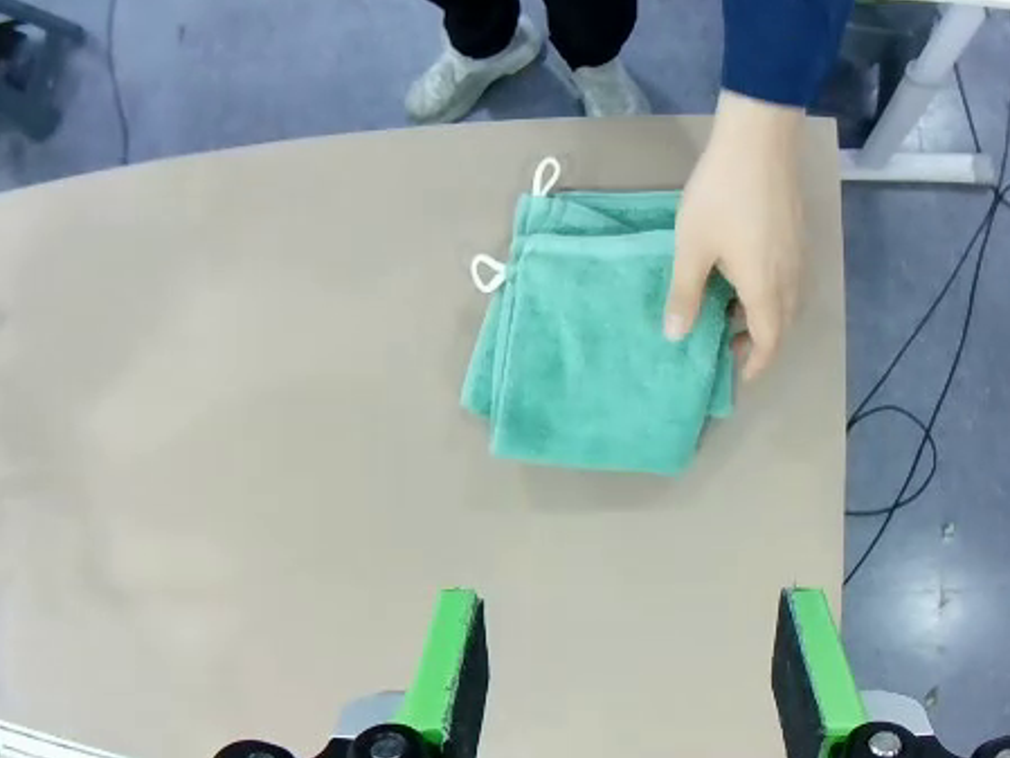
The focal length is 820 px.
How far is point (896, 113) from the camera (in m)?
1.185
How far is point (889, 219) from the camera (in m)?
1.487
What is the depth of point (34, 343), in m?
0.702
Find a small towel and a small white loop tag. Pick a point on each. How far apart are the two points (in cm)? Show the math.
Small towel: pixel (581, 383), depth ≈ 59.1 cm
Small white loop tag: pixel (480, 264), depth ≈ 64.7 cm
Gap in the image plane ≈ 13.1 cm
Depth gap = 64.7 − 59.1 = 5.6 cm
Straight-line distance = √(gap in the image plane² + depth gap²) = √(13.1² + 5.6²) = 14.2 cm
